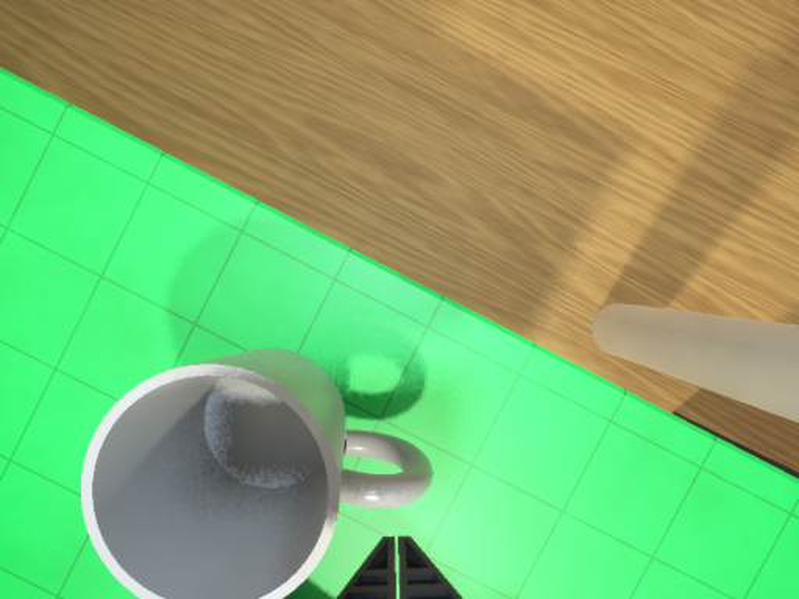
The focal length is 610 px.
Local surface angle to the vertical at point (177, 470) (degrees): 4
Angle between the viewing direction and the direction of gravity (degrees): 2
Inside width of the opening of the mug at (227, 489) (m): 0.065
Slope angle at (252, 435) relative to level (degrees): 0
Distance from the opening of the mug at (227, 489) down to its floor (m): 0.081
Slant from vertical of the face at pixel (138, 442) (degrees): 3
